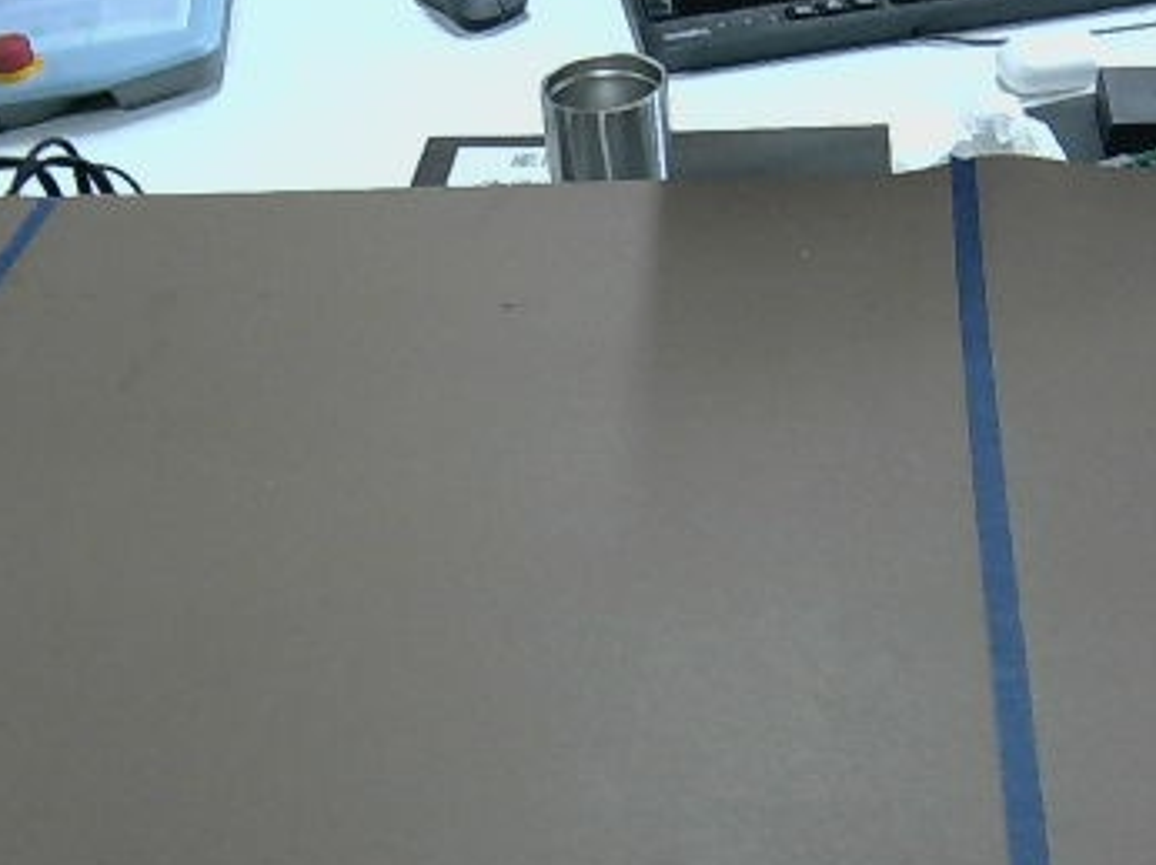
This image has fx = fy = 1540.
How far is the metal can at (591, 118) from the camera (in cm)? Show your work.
Physical size ≈ 5.4 cm
Opposite edges: (542, 118), (666, 118)
Size in the image = 666 - 542 = 124 px
Distance = focal length · physical size / size in the image = 1540 · 5.4 / 124 = 67.1 cm
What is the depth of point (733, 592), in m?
0.465
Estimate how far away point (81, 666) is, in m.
0.465
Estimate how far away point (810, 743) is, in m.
0.423
